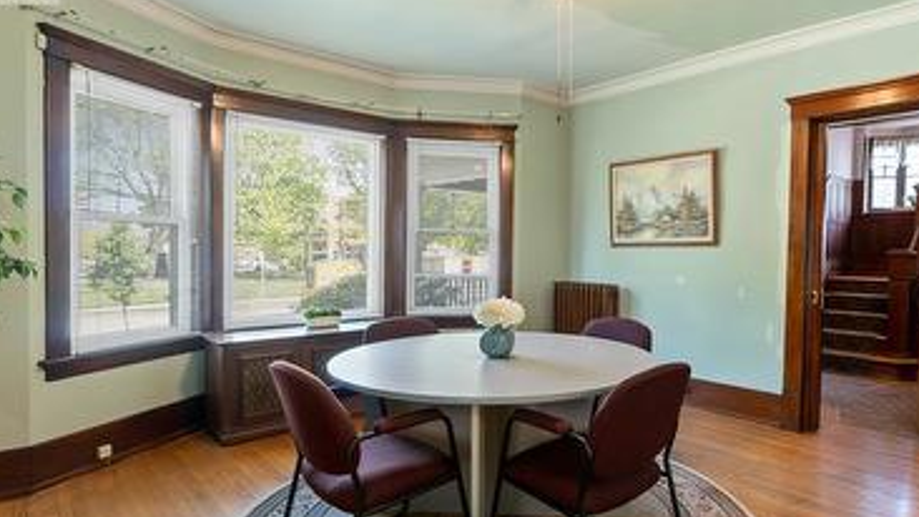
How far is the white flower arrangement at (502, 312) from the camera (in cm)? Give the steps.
Edges: (473, 311), (525, 313)
Real span ≈ 25.1 cm
Span in pixels = √((525 − 473)² + (313 − 311)²) = 52 px
Focal length ≈ 560 px
Depth = focal length × real span ÷ span in pixels = 560 × 25.1 ÷ 52 = 270.3 cm
